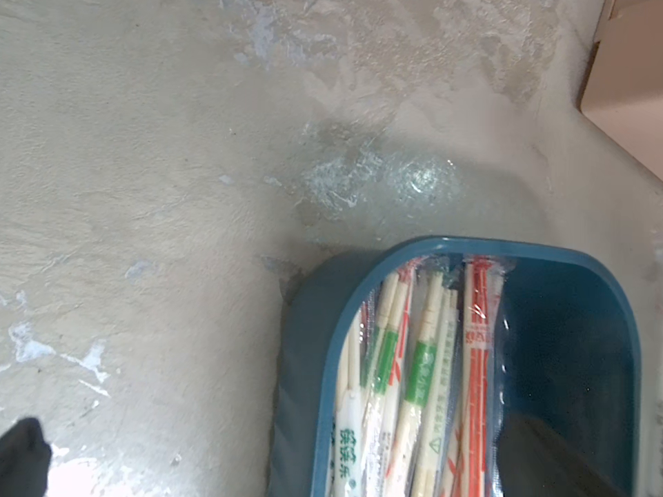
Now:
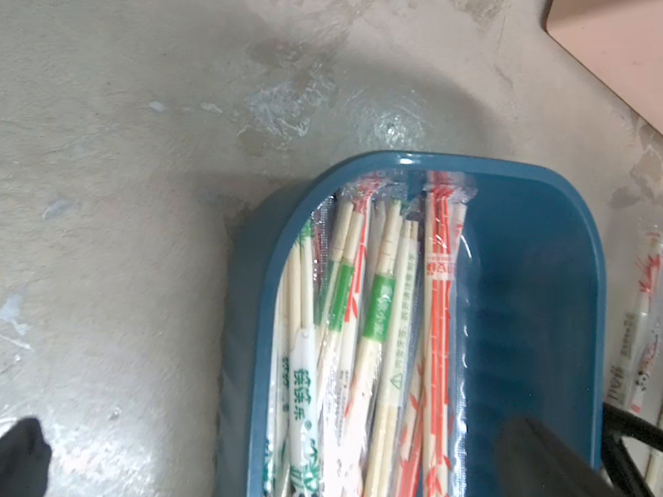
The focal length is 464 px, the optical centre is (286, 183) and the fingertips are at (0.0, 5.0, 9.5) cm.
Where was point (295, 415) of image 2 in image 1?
[340, 473]
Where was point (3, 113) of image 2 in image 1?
[98, 185]
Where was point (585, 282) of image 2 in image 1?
[621, 360]
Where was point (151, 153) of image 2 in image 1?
[219, 221]
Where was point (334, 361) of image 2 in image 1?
[377, 422]
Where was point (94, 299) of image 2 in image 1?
[164, 352]
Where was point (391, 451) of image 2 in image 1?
out of view
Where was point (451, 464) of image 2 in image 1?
out of view
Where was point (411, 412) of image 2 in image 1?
[449, 477]
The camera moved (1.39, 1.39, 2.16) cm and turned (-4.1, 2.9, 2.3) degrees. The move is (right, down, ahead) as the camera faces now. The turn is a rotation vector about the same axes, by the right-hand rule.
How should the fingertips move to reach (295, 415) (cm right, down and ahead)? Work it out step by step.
Same point in image 1: (340, 473)
Lens distortion: small
Without the rotation = (340, 473) rotated by (4.1, -2.9, -2.3) degrees = (325, 426)
Disparity in x = 325 - 295 = 30 px
Pixels from centre = 325 - 286 = 39 px
Depth = (focal length × move right - pixels from centre × move ahead) / disparity = (464 × 1.39 - 39 × 2.16) / 30 = (644.96 - 84.24) / 30 = 560.72 / 30 = 18.7 cm
Right of the camera ≈ 0.4 cm
Down from the camera ≈ 8.8 cm
Offset = (right, down, depth) - fingertips = (0.4, 8.8, 18.7) - (0.0, 5.0, 9.5) = (0.4, 3.8, 9.2) cm
Would the fingertips close on that exact spot? no
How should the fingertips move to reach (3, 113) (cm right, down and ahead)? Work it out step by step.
Same point in image 1: (98, 185)
Lens distortion: small
Without the rotation = (98, 185) rotated by (4.1, -2.9, -2.3) degrees = (69, 160)
Disparity in x = 69 - 3 = 66 px
Pixels from centre = 69 - 286 = -217 px
Depth = (focal length × move right - pixels from centre × move ahead) / disparity = (464 × 1.39 - (-217) × 2.16) / 66 = (644.96 - (-468.72)) / 66 = 1113.68 / 66 = 16.9 cm
Right of the camera = (x - centre x) × depth / focal length = (3 - 286) × 16.9 / 464 = -10.3 cm
Down from the camera = (y - centre y) × depth / focal length = (113 - 183) × 16.9 / 464 = -2.5 cm
Offset = (right, down, depth) - fingertips = (-10.3, -2.5, 16.9) - (0.0, 5.0, 9.5) = (-10.3, -7.5, 7.4) cm
Would the fingertips close on that exact spot? no
